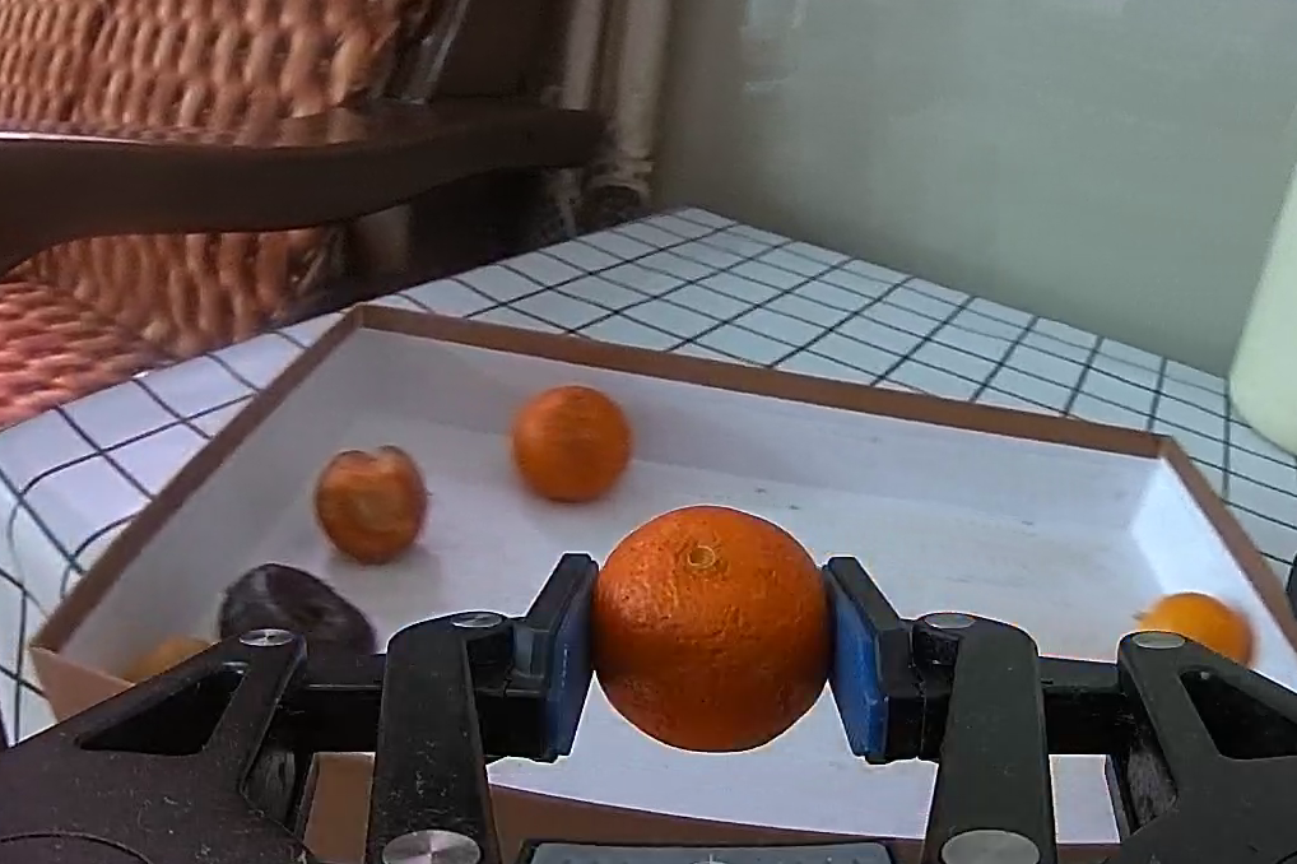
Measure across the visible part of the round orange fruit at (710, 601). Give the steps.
True span ~ 3.5 cm
Opposite edges: (710, 506), (710, 749)
Span in the image = 749 - 506 = 243 px
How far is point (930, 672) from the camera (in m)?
0.101
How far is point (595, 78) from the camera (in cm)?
74.8
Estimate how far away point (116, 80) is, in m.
0.781
